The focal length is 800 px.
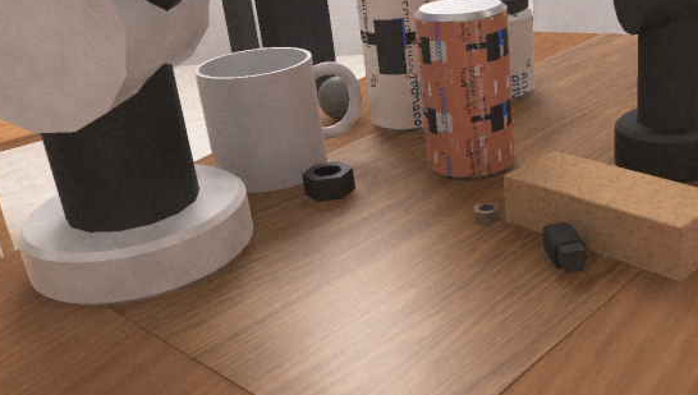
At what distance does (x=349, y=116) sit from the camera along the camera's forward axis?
0.651 metres

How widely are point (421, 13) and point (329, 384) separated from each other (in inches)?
11.03

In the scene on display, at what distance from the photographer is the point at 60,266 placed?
1.558 feet

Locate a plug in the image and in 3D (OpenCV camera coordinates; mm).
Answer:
[564,247], at (120, 28, 442)

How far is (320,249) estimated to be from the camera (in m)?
0.513

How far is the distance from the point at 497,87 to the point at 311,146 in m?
0.151

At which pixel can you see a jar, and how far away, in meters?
(394, 35), 0.654 meters

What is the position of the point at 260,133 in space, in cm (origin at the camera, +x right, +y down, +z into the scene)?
(-6.4, -4.7, 59.4)

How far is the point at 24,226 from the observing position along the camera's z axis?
0.517 meters

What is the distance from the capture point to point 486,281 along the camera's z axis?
0.449 metres

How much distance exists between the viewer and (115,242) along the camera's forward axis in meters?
0.479

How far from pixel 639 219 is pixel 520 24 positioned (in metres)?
0.329

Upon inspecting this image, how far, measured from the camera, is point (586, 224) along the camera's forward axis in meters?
0.459

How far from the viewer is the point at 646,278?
1.414 ft

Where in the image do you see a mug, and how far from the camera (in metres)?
(270, 114), 0.590 metres

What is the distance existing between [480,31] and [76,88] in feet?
0.842

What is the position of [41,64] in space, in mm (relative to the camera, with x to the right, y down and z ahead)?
(-160, -69, 436)

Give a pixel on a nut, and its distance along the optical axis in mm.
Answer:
[329,182], 576 mm
